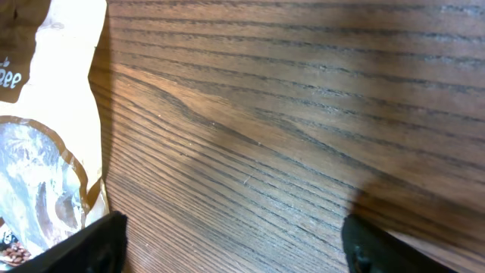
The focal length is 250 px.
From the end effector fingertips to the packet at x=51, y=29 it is 14.9 cm.
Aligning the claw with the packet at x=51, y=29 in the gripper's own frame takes 10.7 cm left and 6.9 cm up.
